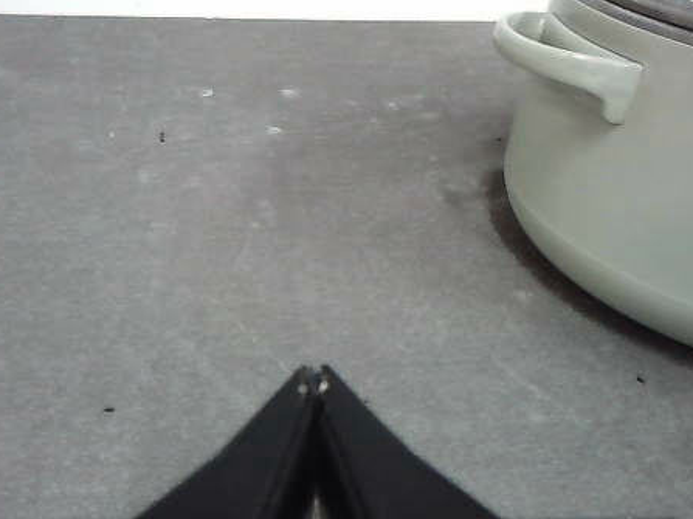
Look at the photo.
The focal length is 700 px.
Estimate the distance between the camera and the point at (433, 411). Answer: 11 inches, roughly.
Find the distance between the point at (433, 194) and the camera. Answer: Its depth is about 17 inches.
What's the distance from my viewpoint to the point at (303, 423)? Answer: Roughly 4 inches.
how far away is the point at (129, 129) from the point at (433, 411) Answer: My estimate is 12 inches.
What depth would a depth sensor at the camera report for the point at (486, 284)? Answer: It's roughly 14 inches from the lens.
Is the point at (307, 166) nearer to the camera than the point at (532, 434), or the other way round? Answer: Pretty sure it's the point at (532, 434).
